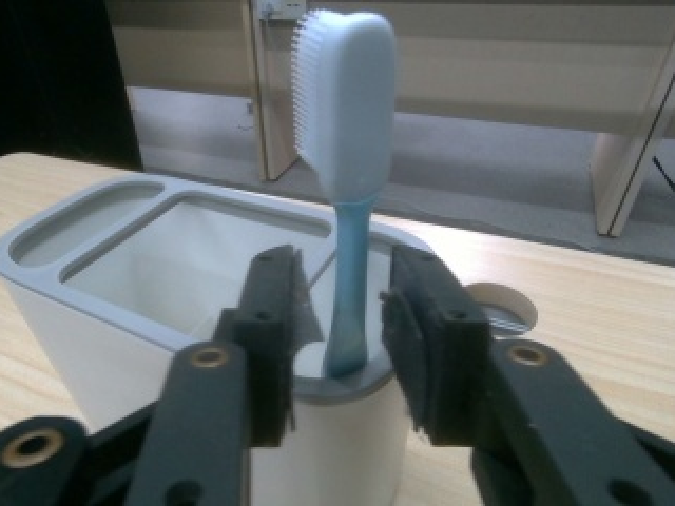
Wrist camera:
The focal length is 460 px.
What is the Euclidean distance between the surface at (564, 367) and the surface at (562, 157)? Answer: around 2181 millimeters
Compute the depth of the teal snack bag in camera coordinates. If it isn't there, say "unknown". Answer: unknown
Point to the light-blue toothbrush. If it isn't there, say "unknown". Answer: (344, 95)
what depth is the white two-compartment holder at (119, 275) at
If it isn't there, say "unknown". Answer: around 170 millimeters
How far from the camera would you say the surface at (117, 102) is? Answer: around 1207 millimeters
